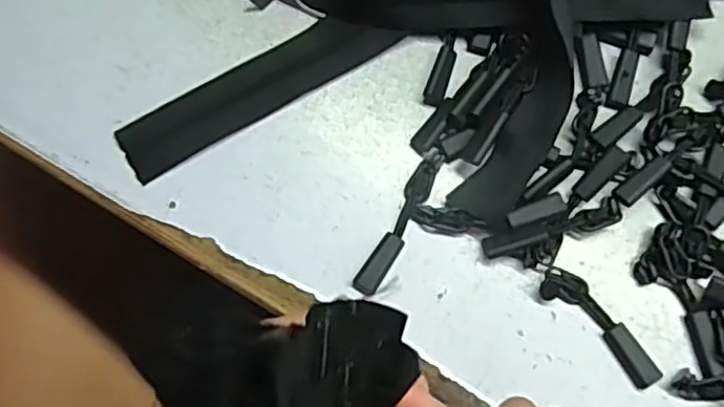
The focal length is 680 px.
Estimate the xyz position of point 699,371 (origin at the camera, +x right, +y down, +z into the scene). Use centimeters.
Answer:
(12.2, 6.1, 24.5)

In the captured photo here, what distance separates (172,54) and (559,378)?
20.2 cm

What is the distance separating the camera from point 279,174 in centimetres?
27.2

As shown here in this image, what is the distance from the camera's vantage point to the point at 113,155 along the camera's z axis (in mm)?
274

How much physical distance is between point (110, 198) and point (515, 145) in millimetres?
161

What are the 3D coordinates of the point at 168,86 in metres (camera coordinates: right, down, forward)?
(-0.081, -0.049, 0.283)

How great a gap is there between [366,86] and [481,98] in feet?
0.157

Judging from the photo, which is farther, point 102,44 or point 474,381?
point 102,44

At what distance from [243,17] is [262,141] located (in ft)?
0.187

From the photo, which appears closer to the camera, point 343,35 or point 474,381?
point 474,381

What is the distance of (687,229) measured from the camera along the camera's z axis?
10.01 inches

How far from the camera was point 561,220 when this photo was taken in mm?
255

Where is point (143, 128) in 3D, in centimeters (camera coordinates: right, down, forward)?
(-9.0, -3.1, 27.8)

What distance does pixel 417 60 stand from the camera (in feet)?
0.923

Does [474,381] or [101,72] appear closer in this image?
[474,381]

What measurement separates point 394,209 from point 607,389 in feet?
0.336

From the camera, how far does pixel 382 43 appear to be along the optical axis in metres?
0.284

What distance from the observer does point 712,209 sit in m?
0.261

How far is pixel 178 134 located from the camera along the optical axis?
0.276 meters

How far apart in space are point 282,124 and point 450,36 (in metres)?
0.079

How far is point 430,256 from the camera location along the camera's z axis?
26.1cm
